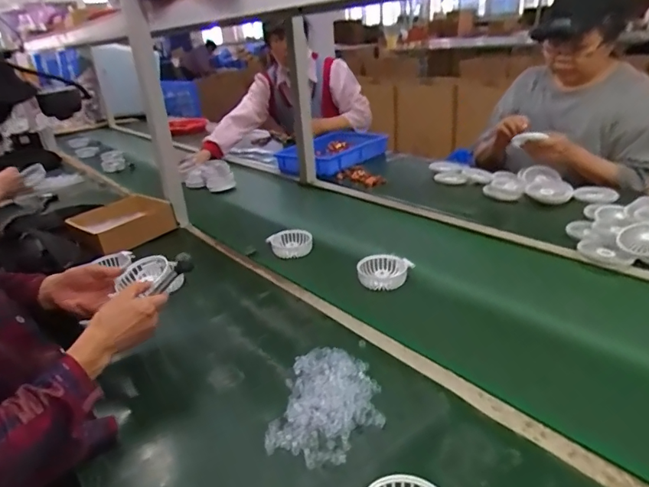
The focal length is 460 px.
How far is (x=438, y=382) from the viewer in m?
0.619

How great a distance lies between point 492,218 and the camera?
1.241m

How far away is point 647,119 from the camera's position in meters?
1.207

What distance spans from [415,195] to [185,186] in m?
0.736

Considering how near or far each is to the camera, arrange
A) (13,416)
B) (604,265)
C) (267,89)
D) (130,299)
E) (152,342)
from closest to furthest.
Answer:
(13,416) < (130,299) < (152,342) < (604,265) < (267,89)

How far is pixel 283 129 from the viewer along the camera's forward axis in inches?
77.70

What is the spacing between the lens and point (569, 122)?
1305 millimetres

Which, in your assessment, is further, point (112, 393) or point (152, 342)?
point (152, 342)

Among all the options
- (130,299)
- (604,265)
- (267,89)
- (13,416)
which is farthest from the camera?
(267,89)

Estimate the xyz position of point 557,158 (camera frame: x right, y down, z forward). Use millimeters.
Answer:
(588, -217, 1221)

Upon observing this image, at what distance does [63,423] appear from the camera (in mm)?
530

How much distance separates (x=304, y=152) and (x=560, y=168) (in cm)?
67.2

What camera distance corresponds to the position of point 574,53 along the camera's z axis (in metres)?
1.196

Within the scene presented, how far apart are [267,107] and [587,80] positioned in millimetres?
1096

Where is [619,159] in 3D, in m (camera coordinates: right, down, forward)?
(0.751, -0.215, 1.243)

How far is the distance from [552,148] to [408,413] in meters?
0.909

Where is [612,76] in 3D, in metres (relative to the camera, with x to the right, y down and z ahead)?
(0.739, -0.431, 1.250)

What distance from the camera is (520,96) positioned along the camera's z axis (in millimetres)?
1420

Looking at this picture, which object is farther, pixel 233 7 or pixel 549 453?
pixel 233 7

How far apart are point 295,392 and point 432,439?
0.177 m

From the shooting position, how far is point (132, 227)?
1066 millimetres

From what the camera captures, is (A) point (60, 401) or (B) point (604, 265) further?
(B) point (604, 265)

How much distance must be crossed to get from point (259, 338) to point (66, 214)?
2.596 ft
